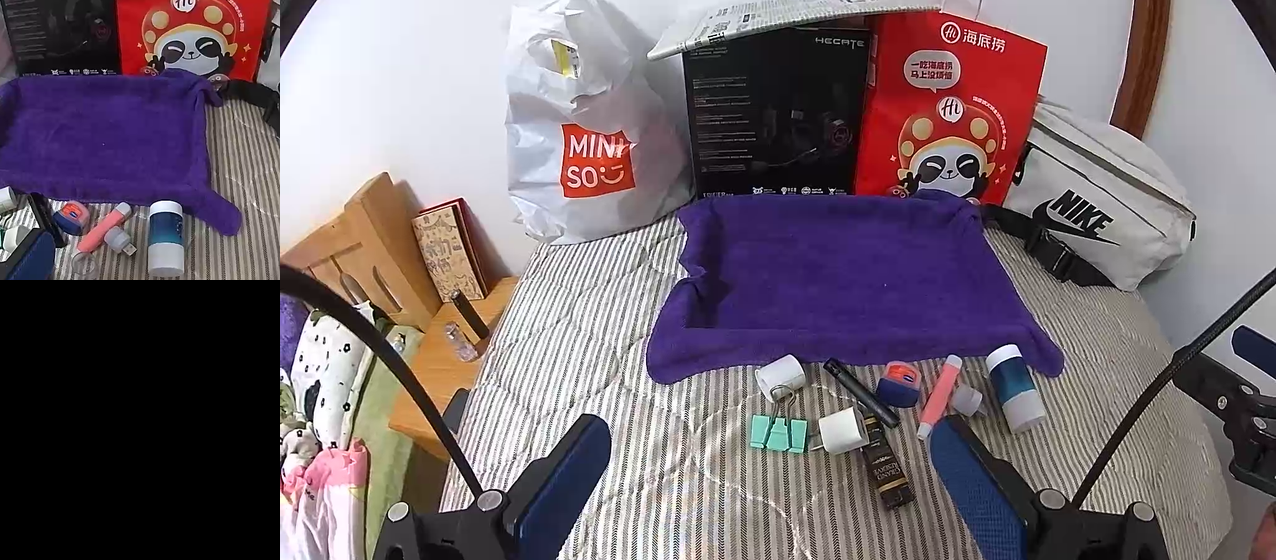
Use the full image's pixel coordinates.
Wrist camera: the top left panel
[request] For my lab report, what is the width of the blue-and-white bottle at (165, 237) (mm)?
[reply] Approx. 37 mm
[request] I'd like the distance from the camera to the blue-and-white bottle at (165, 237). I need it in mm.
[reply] Approx. 282 mm
